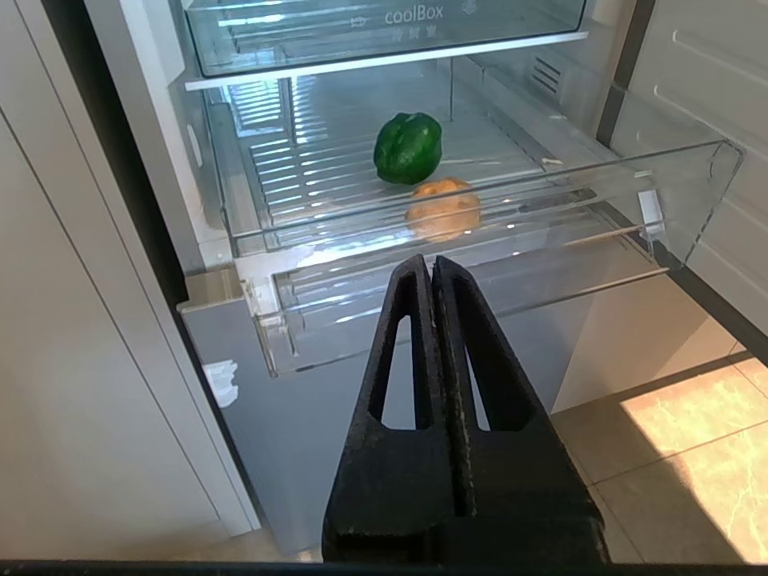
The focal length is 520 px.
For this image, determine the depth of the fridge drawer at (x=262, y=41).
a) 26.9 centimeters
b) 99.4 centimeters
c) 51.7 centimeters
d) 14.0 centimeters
c

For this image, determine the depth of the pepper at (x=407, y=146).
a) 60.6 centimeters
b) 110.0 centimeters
a

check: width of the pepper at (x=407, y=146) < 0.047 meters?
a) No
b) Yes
a

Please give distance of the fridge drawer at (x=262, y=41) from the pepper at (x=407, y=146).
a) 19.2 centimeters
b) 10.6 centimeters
a

